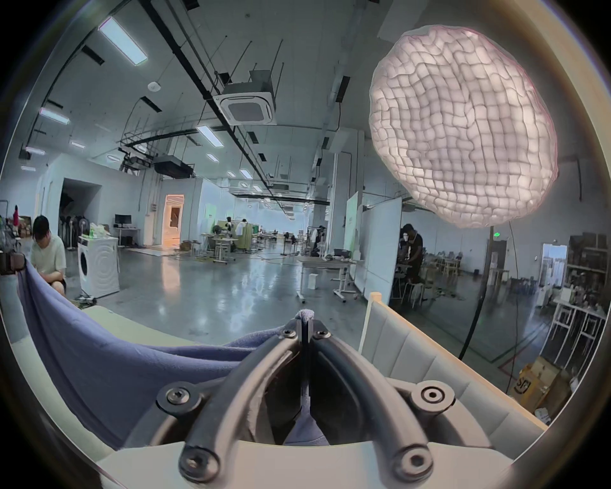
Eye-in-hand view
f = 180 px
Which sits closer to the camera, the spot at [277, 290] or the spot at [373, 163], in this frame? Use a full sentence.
When the spot at [277, 290] and the spot at [373, 163] are compared by distance to the camera, the closer is the spot at [277, 290].
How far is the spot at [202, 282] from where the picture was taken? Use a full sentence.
From where the picture was taken, the spot at [202, 282] is about 3.27 metres away.
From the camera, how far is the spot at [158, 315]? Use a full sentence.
Measured from the camera, the spot at [158, 315] is 1.70 metres away.
